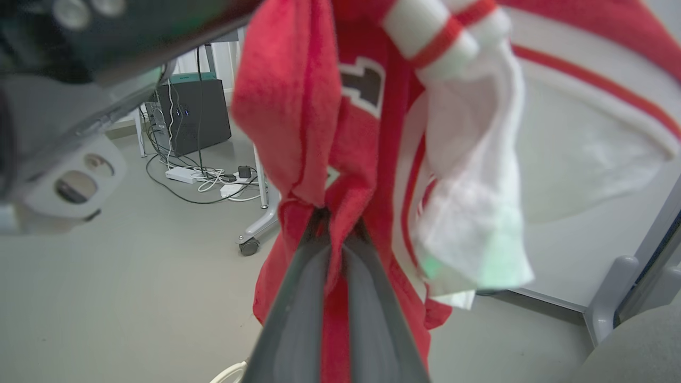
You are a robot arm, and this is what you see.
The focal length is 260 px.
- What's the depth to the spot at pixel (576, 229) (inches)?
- Around 21 in.
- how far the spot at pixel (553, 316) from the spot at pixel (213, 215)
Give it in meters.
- roughly 1.20 m
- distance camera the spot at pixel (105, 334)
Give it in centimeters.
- Maybe 61 cm.
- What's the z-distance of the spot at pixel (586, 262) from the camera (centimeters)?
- Maybe 55 cm.
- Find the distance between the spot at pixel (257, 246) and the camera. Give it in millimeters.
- Roughly 878 mm from the viewpoint.
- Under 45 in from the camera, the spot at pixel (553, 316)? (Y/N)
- Y.
